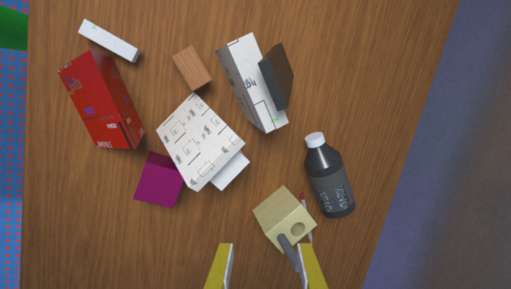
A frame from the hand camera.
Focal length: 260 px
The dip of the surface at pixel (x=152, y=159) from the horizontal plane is 90 deg.
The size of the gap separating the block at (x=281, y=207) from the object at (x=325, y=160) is 2.8 centimeters.
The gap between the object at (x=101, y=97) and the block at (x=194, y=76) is 7.1 centimeters.
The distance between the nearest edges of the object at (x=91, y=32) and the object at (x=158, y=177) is 12.6 centimeters.
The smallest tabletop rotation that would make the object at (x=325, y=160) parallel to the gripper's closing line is 68 deg.
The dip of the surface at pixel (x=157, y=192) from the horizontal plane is 0 deg.
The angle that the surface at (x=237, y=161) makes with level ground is 0 deg.
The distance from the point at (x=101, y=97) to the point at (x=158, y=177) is 12.1 centimeters.
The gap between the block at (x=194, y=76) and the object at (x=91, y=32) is 4.0 centimeters.
